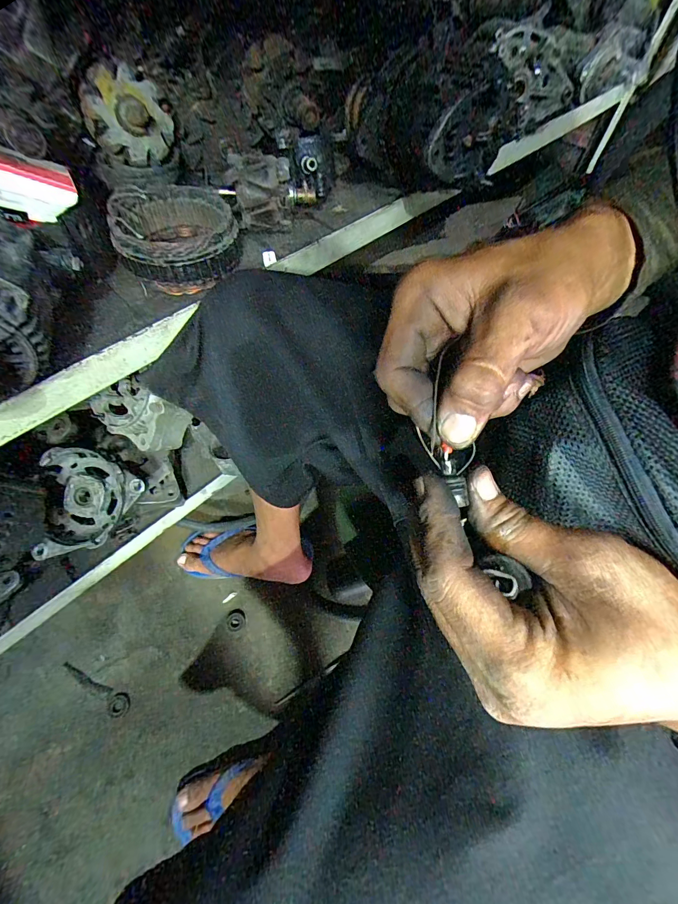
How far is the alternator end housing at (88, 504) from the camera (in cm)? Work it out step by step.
Endpoints: (46, 492), (144, 491)
Actual size ≈ 13.8 cm
Apparent size = √((144 − 46)² + (492 − 491)²) = 98 px
Focal length ≈ 370 px
Depth = focal length × actual size ÷ apparent size = 370 × 13.8 ÷ 98 = 52.1 cm
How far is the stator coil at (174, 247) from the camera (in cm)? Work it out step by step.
Endpoints: (110, 238), (240, 238)
Actual size ≈ 14.6 cm
Apparent size = 240 − 110 = 130 px
Depth = focal length × actual size ÷ apparent size = 370 × 14.6 ÷ 130 = 41.6 cm
